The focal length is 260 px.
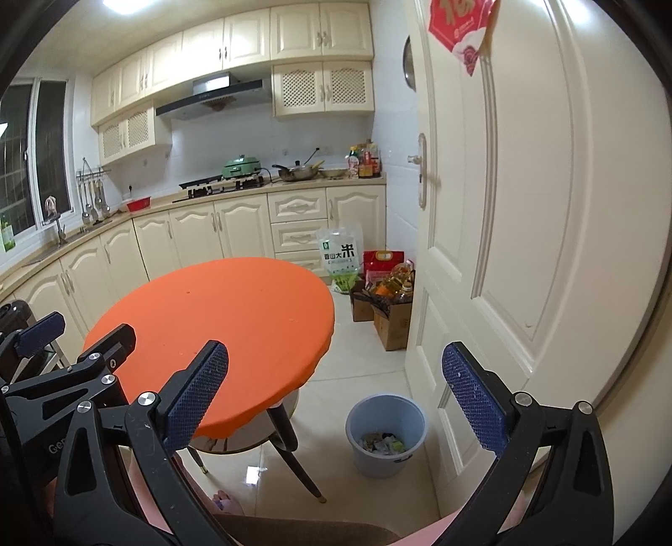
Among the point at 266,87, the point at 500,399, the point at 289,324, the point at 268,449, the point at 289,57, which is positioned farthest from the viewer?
the point at 266,87

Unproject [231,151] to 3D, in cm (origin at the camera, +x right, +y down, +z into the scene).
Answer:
(-88.7, -104.0, 196.1)

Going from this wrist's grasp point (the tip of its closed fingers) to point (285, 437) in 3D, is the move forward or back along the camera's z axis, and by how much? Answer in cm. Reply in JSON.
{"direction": "forward", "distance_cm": 22.5}

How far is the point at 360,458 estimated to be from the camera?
63.2 centimetres

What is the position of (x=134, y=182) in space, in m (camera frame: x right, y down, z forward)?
(-2.032, -0.903, 1.953)

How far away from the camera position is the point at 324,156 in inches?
79.46

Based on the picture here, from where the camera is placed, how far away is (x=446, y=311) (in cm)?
65.2

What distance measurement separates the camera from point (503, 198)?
1.194ft

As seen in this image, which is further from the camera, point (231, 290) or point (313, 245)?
point (313, 245)

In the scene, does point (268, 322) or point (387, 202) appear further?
point (387, 202)

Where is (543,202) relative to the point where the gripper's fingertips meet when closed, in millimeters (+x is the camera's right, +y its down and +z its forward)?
(296, -133, 137)

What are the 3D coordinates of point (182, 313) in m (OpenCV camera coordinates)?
(-0.303, 0.084, 0.454)

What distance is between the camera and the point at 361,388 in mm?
1075

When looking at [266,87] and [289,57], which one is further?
[266,87]

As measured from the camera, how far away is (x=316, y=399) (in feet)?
3.363

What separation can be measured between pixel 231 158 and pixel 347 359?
186.7cm

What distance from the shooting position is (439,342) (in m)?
0.716

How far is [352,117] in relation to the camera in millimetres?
1874

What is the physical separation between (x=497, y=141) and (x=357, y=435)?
2.984 feet

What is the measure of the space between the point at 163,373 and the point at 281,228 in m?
1.485

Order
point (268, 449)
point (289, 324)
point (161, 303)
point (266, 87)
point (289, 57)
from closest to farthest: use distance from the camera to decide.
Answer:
point (289, 324), point (161, 303), point (268, 449), point (289, 57), point (266, 87)

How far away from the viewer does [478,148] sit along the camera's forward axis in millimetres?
401

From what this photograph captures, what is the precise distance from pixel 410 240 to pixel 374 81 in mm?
1202

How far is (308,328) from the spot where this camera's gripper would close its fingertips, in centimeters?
27.2

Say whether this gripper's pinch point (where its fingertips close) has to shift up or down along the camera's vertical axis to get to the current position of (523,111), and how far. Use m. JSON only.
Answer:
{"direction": "up", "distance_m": 0.275}

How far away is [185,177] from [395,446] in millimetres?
2514

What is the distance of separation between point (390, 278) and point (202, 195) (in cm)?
146.7
